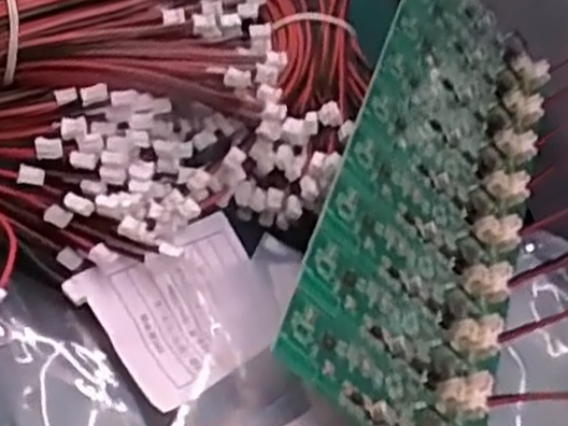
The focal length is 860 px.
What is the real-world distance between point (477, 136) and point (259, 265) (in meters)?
0.096

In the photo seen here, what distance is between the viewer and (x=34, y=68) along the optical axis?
260mm

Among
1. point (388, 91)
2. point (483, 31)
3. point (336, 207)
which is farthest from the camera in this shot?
point (483, 31)

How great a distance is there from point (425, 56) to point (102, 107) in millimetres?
119

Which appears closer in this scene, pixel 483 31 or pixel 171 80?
pixel 171 80

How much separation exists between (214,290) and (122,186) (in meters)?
0.044

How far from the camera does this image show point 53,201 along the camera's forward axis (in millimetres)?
250

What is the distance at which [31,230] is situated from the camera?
0.828 feet

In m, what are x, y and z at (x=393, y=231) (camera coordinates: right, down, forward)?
(0.033, 0.006, 0.267)

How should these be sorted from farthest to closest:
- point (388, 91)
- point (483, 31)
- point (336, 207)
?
point (483, 31), point (388, 91), point (336, 207)

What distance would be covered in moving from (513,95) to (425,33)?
0.049 meters

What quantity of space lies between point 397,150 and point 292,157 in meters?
0.034

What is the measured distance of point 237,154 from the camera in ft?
0.891

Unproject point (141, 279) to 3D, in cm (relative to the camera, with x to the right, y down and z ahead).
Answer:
(-4.4, 2.0, 26.3)

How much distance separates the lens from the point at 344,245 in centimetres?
24.9

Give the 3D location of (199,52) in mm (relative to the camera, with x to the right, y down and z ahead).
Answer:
(-27, -51, 271)

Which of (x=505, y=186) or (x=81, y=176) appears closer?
(x=81, y=176)

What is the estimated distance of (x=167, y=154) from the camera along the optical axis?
0.901 feet

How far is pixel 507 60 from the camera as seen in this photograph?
345 mm

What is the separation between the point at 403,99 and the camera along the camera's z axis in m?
0.291

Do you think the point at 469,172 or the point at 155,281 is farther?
the point at 469,172

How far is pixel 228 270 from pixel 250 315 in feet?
0.058

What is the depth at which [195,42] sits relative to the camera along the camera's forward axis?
270mm
